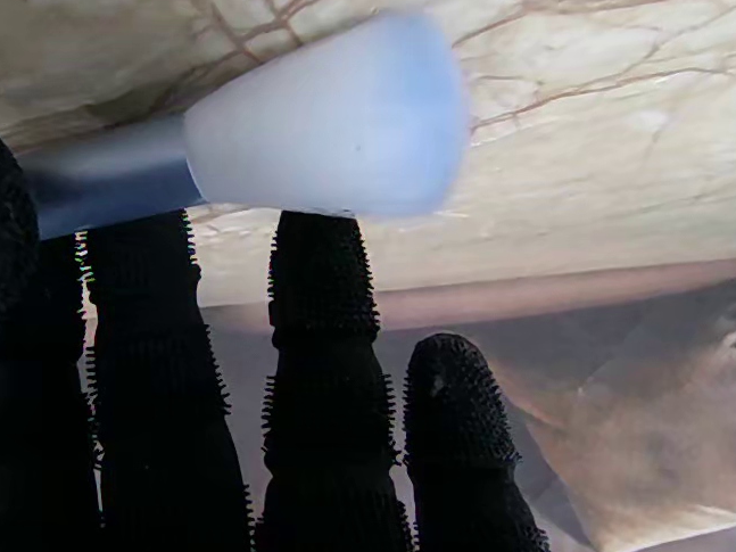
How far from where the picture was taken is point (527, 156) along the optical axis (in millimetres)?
158

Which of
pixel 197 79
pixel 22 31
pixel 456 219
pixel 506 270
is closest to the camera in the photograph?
pixel 22 31

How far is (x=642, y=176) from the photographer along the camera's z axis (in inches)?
7.61

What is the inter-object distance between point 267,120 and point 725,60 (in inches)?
2.96

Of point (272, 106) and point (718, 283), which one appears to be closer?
point (272, 106)

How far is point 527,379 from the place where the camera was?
471 millimetres

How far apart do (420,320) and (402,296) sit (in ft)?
0.070

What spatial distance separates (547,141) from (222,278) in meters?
0.220

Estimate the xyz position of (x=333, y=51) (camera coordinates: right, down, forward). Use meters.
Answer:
(-0.005, -0.030, 0.085)

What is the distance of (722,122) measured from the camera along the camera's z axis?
150 mm

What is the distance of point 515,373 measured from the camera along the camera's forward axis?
472mm

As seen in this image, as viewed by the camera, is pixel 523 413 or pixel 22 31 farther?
pixel 523 413

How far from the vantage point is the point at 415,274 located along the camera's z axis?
388mm

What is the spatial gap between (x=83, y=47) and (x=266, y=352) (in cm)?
41.1

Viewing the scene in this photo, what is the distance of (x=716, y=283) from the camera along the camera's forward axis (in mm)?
485

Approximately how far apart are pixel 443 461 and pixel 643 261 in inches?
13.66

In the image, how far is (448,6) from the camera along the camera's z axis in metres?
0.081

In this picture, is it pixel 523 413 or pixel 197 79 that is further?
pixel 523 413

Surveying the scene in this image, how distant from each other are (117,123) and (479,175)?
98mm

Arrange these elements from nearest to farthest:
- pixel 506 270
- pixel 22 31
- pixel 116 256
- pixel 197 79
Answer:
pixel 22 31
pixel 197 79
pixel 116 256
pixel 506 270

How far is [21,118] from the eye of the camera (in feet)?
0.299

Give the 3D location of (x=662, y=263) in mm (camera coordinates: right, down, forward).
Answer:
(187, -10, 473)

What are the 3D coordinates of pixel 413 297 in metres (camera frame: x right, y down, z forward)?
(0.030, 0.015, 0.480)
